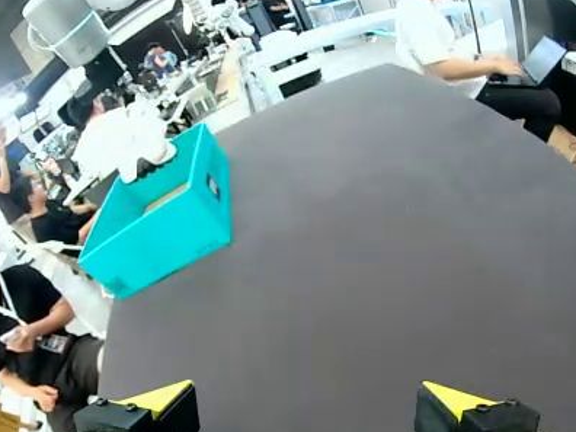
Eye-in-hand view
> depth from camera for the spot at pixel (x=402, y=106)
0.71m
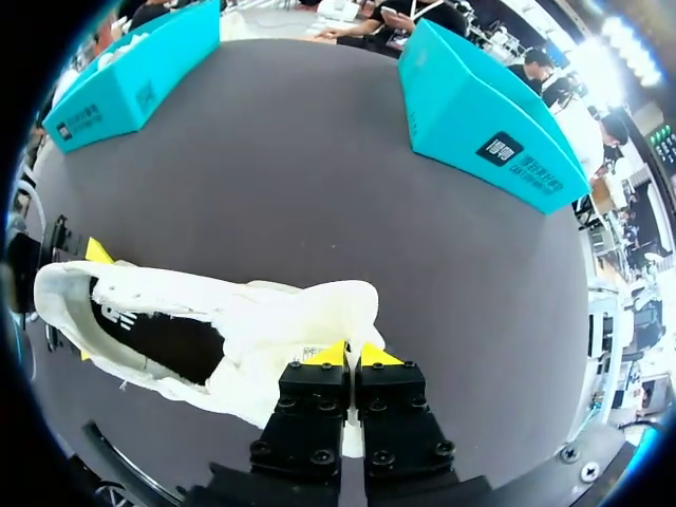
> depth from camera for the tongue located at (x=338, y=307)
0.13m
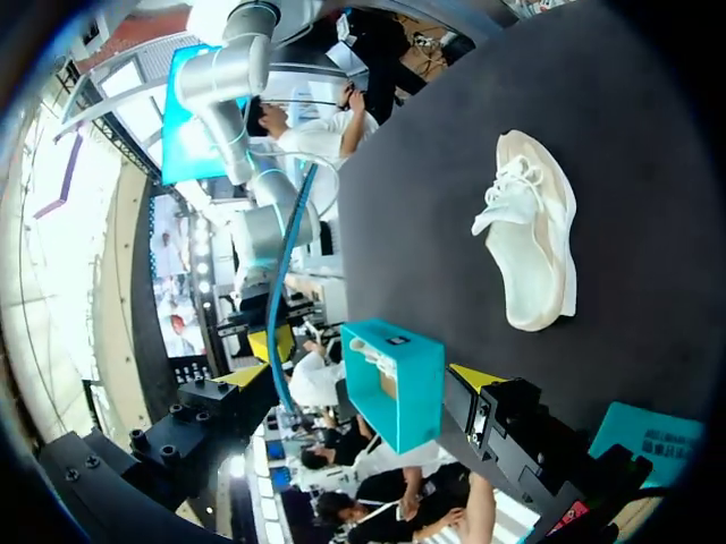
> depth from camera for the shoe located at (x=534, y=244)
0.22m
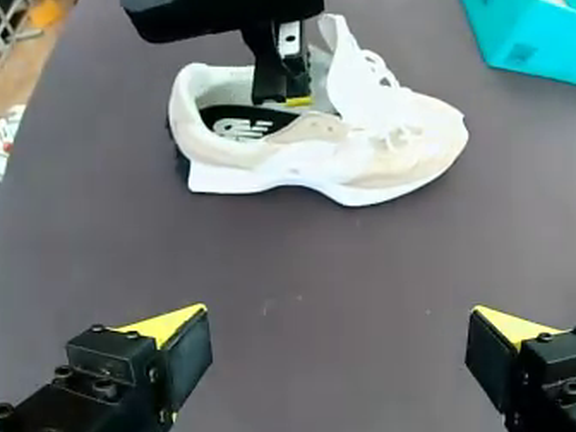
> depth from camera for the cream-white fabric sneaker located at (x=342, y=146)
0.28m
